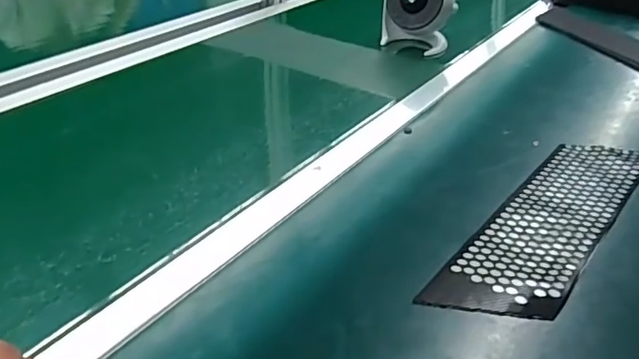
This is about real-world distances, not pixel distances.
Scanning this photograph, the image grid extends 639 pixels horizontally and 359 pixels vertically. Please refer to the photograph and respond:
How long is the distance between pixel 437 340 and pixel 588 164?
34.7cm

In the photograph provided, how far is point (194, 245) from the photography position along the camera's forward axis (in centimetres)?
53.9

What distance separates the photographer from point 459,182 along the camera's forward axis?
0.630m

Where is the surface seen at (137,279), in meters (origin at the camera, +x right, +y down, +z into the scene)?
(-0.159, 0.087, 0.508)

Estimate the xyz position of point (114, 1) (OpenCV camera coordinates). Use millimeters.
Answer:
(-653, -569, 1819)

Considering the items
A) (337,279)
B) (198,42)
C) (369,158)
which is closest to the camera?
(337,279)

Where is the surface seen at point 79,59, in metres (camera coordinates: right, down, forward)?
(-0.384, -0.193, 0.921)

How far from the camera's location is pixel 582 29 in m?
1.093

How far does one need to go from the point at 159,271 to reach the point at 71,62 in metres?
0.539

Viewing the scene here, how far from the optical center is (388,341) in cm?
44.1

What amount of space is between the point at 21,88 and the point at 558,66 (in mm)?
826

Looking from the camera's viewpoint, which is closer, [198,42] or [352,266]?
[352,266]

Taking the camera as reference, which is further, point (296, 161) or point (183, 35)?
point (183, 35)

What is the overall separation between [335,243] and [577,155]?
1.128ft

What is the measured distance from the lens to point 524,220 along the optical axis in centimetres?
56.8

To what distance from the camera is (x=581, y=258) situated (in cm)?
51.5

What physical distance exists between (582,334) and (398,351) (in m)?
0.162

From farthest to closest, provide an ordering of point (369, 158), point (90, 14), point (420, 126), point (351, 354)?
point (90, 14), point (420, 126), point (369, 158), point (351, 354)

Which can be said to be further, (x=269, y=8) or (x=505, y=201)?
(x=269, y=8)

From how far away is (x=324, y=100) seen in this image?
2.656 feet

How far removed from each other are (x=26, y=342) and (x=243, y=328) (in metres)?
0.166

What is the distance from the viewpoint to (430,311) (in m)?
0.466

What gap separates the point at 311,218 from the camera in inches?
21.97
